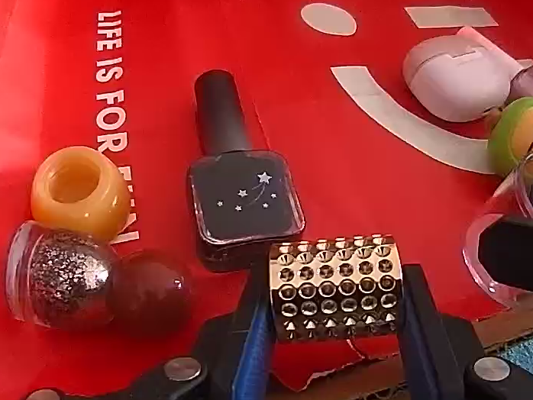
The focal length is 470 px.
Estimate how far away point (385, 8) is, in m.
0.277
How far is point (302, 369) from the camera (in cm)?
11.8
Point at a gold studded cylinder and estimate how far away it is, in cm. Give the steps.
Position in the image: (331, 290)
Edge pixels: (271, 294), (401, 282)
Size in the image = sqrt((401 - 271)**2 + (294 - 282)**2) = 131 px
True size ~ 2.9 cm
Depth = focal length * true size / size in the image = 470 * 2.9 / 131 = 10.4 cm
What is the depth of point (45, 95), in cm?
17.6
